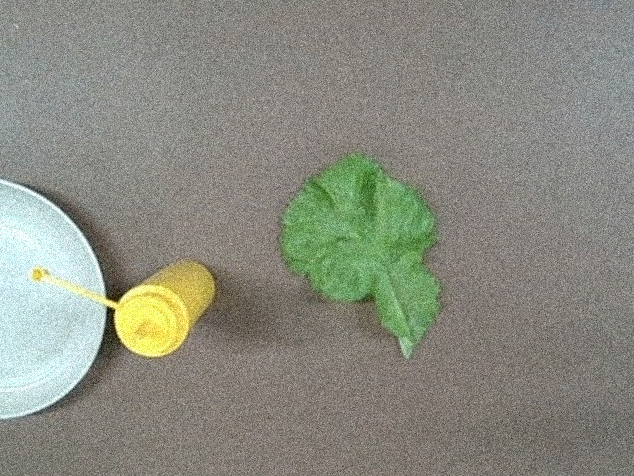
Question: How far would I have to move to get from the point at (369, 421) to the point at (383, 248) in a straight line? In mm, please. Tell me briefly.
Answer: Roughly 152 millimetres in a straight line.

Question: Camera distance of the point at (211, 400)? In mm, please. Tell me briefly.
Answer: Roughly 598 millimetres from the viewpoint.

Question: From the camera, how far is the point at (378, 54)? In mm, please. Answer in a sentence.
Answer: That's 575 millimetres.

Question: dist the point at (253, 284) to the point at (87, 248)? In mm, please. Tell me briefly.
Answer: Estimated: 136 millimetres.

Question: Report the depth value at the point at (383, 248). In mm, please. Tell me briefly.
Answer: Close to 569 millimetres.

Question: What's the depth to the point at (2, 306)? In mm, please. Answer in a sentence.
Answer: It's roughly 589 millimetres from the lens.

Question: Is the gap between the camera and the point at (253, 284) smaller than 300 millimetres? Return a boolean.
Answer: false

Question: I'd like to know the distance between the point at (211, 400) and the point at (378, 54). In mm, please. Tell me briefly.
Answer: About 317 millimetres, straight-line.

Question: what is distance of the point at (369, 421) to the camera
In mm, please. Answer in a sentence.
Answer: That's 598 millimetres.

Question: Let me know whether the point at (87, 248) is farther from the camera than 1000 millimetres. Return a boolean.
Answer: false

